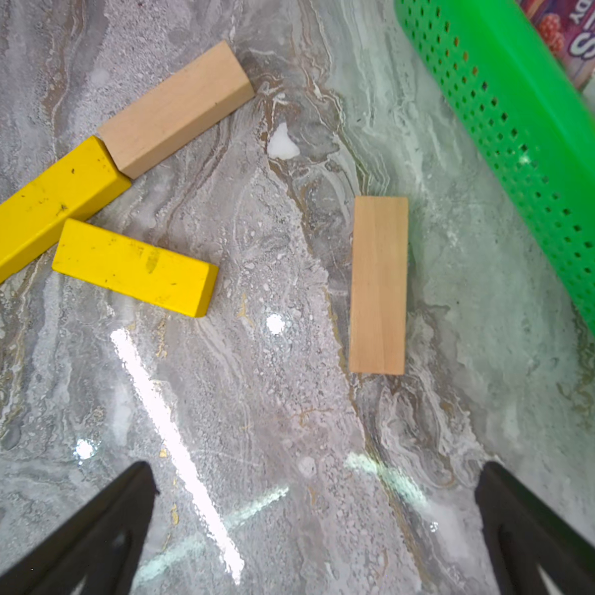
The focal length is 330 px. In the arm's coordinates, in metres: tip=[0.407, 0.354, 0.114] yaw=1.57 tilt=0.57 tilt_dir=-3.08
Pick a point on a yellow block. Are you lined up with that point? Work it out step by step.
Yellow block: at (100, 257)
Spot straight below the gripper: (319, 405)
Error right in the image ≈ -0.125 m
Error up in the image ≈ 0.078 m
Image right, in the arm's axes = (cos(yaw), sin(yaw)) = (cos(1.57), sin(1.57)) = (0.001, 1.000)
Image up, in the arm's axes = (-sin(yaw), cos(yaw)) = (-1.000, 0.001)
Move = error right · image right + error up · image up = -0.125 · (0.001, 1.000) + 0.078 · (-1.000, 0.001) = (-0.078, -0.125) m
Goal = tip + move = (0.407, 0.354) + (-0.078, -0.125) = (0.329, 0.229) m
Length of the move = √((-0.078)² + (-0.125)²) = 0.147 m
Lined up (within 0.02 m)? 0.147 ≥ 0.02, so no
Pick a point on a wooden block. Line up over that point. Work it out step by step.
Wooden block: at (378, 251)
Spot straight below the gripper: (319, 405)
Error right in the image ≈ 0.032 m
Error up in the image ≈ 0.080 m
Image right, in the arm's axes = (cos(yaw), sin(yaw)) = (cos(1.57), sin(1.57)) = (0.001, 1.000)
Image up, in the arm's axes = (-sin(yaw), cos(yaw)) = (-1.000, 0.001)
Move = error right · image right + error up · image up = 0.032 · (0.001, 1.000) + 0.080 · (-1.000, 0.001) = (-0.080, 0.032) m
Goal = tip + move = (0.407, 0.354) + (-0.080, 0.032) = (0.327, 0.386) m
Length of the move = √((-0.080)² + 0.032²) = 0.086 m
Lined up to begin with (within 0.02 m)? 0.086 ≥ 0.02, so no
